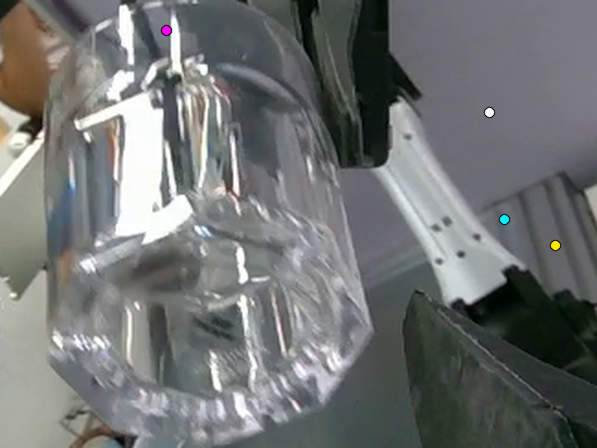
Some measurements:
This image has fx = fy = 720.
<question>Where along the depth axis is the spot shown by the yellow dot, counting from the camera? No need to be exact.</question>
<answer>765 mm</answer>
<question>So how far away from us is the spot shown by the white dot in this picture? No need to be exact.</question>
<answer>793 mm</answer>
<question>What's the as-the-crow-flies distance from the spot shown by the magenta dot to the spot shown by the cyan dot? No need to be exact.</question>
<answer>716 mm</answer>
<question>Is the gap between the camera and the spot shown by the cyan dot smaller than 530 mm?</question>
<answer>no</answer>
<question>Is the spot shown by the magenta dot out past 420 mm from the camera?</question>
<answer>no</answer>
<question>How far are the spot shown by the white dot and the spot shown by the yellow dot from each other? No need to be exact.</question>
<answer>154 mm</answer>
